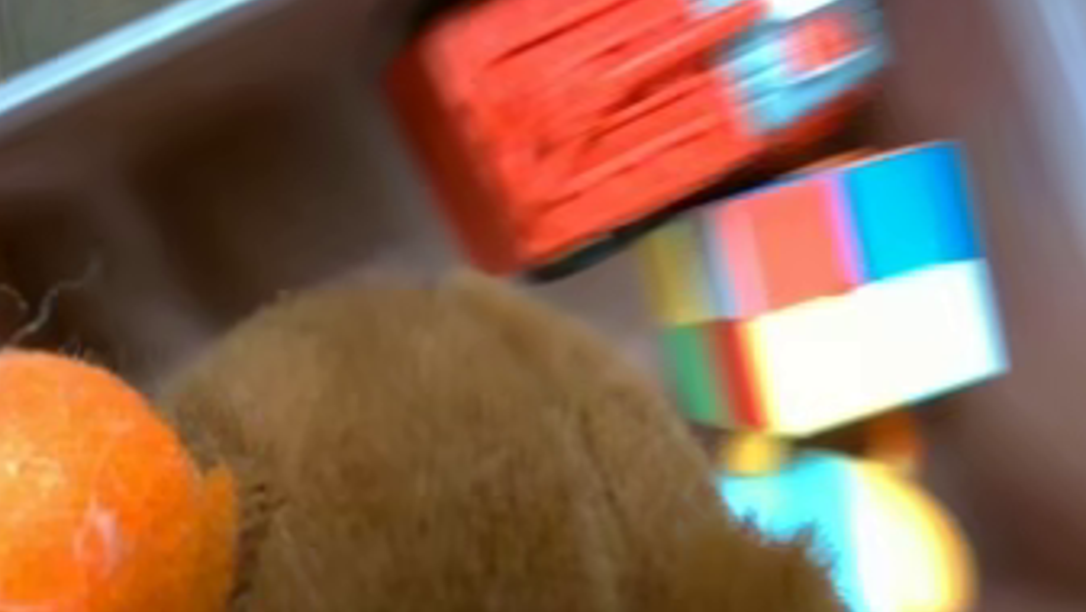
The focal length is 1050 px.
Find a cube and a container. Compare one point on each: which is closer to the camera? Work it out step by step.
Cube: at (816, 278), depth ≈ 20.8 cm
Container: at (182, 175), depth ≈ 23.4 cm
Compare the depths: 20.8 < 23.4
Closer: cube
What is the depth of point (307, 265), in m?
0.239
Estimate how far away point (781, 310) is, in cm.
20.8
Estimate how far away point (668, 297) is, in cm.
23.2
